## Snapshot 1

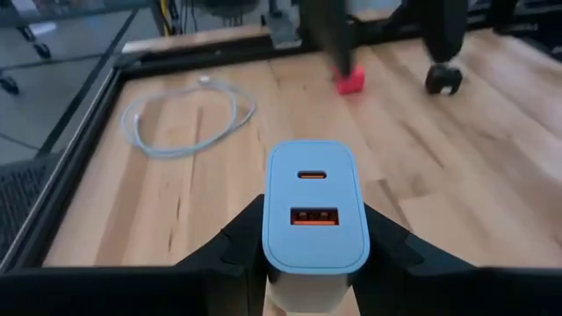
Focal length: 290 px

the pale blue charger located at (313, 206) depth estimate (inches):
3
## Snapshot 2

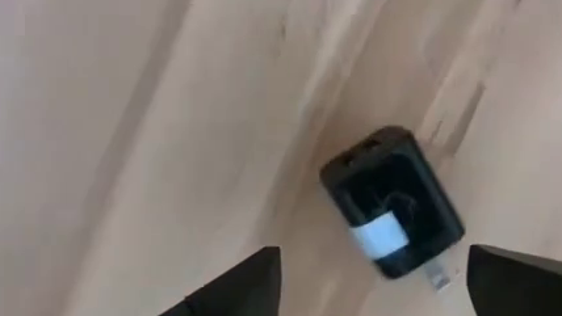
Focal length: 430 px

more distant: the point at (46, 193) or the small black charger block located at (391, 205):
point at (46, 193)
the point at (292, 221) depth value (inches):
6
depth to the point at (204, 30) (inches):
6
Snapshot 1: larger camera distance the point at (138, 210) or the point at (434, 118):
point at (434, 118)
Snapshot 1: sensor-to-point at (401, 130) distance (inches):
15
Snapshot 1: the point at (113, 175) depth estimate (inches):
14
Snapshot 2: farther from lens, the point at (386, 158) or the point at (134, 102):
point at (134, 102)
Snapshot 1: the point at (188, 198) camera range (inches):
13
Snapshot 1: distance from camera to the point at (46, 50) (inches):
104
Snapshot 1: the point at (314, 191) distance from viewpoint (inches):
3
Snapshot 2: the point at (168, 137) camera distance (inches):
6
